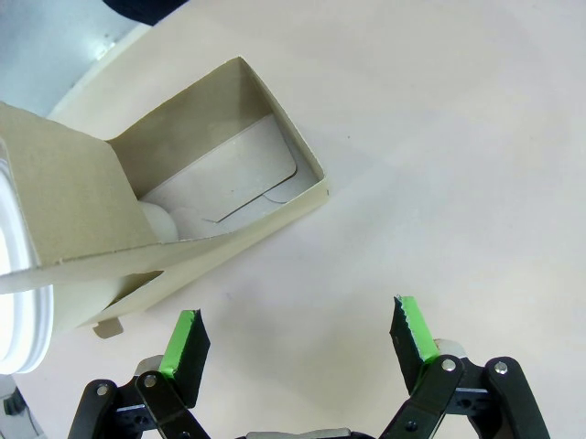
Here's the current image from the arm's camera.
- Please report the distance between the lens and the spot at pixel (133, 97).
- 272 mm
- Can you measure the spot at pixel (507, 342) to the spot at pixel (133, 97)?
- 389 mm
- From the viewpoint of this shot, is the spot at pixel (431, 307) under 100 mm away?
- no
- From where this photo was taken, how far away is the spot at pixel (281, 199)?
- 244 mm
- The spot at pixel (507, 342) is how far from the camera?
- 213 mm
